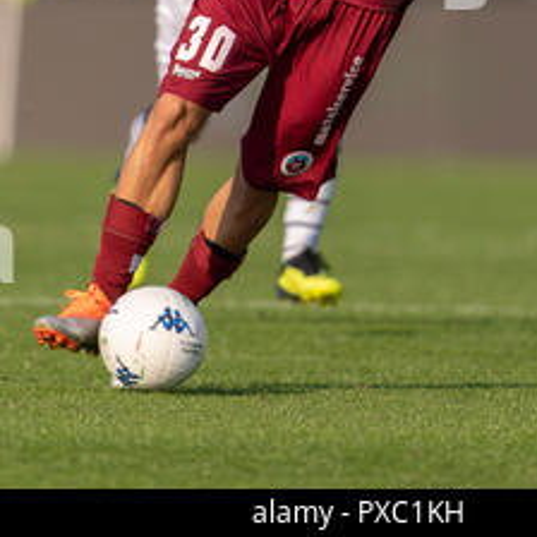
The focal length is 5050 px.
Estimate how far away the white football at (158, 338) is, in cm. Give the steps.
Opposite edges: (98, 338), (206, 338)
True size: about 31.4 cm
Size in the image = 206 - 98 = 108 px
Distance = focal length * true size / size in the image = 5050 * 31.4 / 108 = 1468.2 cm
